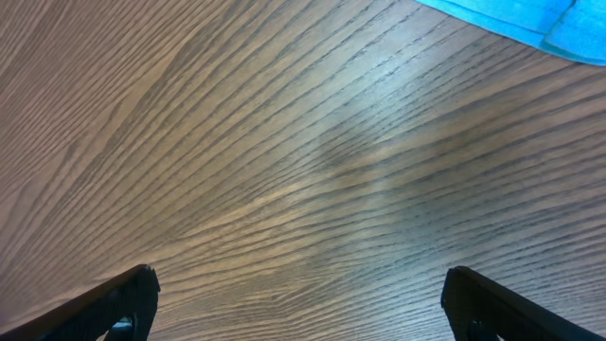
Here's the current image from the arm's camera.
Report the horizontal and vertical correction that brings the gripper in line with the light-blue garment seen at (556, 25). In millimetres, please. No need to be exact.
right: 110 mm, then up: 73 mm
Measured only along the gripper's pointing direction, how far away from the fingertips is the light-blue garment seen at (556, 25)? In millimetres, please. No need to be exact.
roughly 75 mm
